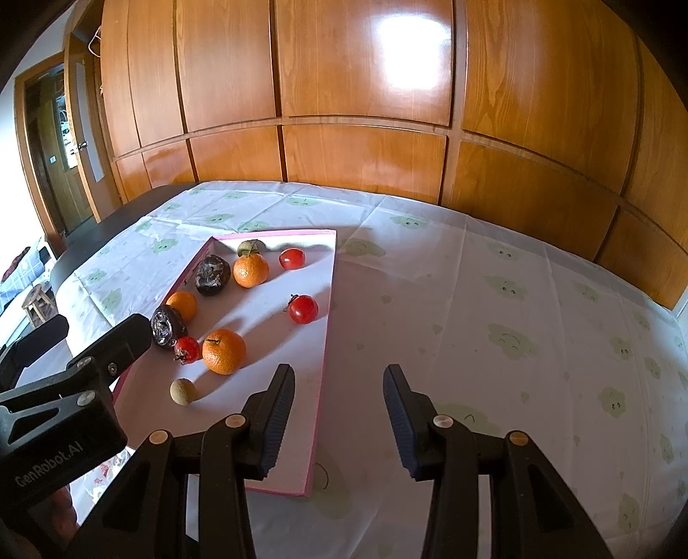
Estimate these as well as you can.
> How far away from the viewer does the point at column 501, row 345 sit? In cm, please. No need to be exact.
25 cm.
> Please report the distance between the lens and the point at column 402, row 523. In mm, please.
132 mm.
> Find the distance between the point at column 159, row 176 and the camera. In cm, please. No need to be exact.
81 cm.
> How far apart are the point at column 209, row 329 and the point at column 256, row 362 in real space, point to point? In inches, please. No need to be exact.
3 in.
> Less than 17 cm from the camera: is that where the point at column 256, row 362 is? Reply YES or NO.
NO.
